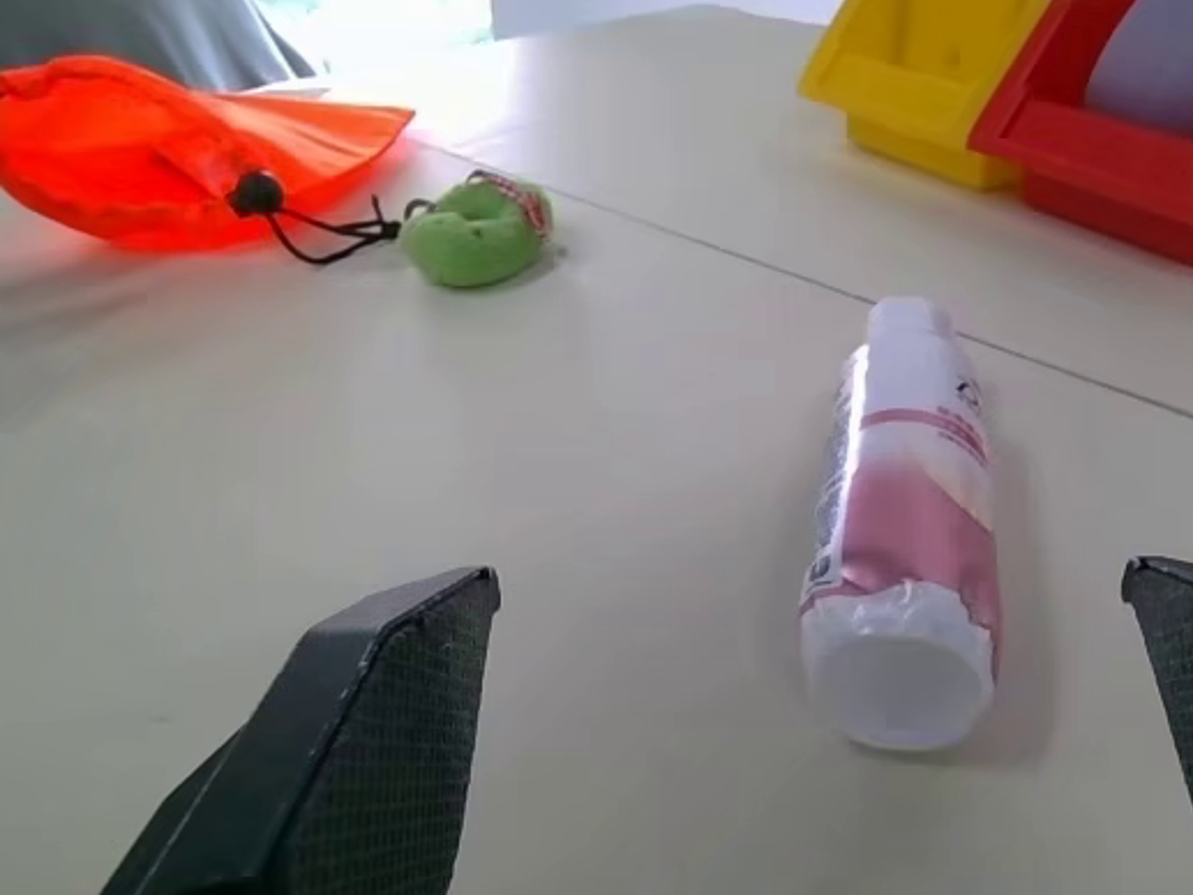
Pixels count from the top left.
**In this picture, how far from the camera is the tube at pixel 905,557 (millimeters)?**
165 millimeters

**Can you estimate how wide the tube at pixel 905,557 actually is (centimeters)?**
3.6 centimeters

